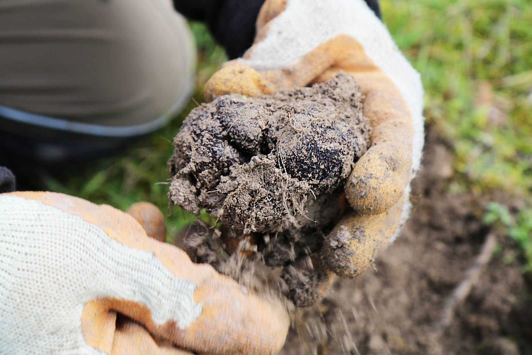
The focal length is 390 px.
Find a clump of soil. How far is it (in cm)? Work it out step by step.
Position in the image: (271, 170)
Opposite edges: (189, 242), (361, 95)
Apparent size = √((361 − 189)² + (242 − 95)²) = 226 px
True size ≈ 9.5 cm
Depth = focal length × true size / apparent size = 390 × 9.5 / 226 = 16.4 cm
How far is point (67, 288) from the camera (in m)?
0.15
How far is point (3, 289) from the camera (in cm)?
14.2
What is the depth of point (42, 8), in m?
0.24
